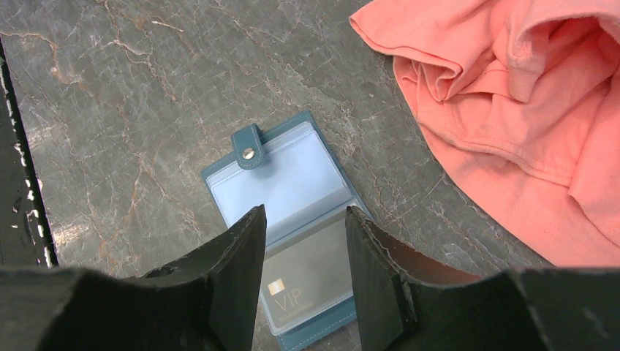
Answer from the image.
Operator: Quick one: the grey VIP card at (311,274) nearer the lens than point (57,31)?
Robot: yes
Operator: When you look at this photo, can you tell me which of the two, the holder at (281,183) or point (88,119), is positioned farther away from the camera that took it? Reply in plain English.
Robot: Probably point (88,119).
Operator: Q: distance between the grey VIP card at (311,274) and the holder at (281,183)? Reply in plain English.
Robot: Around 7.2 cm.
